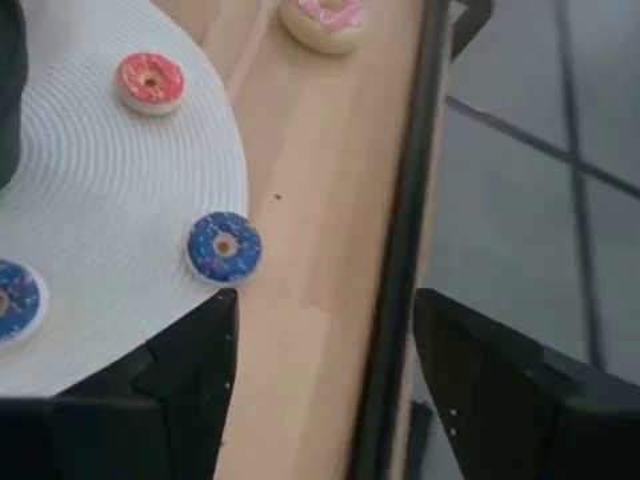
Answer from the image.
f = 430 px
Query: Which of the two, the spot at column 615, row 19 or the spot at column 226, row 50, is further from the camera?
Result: spot at column 615, row 19
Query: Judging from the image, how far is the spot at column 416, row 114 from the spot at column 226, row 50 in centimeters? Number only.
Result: 18.4
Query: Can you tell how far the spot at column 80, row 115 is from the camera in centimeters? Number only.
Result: 27.9
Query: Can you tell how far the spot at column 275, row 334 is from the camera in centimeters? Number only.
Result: 28.2
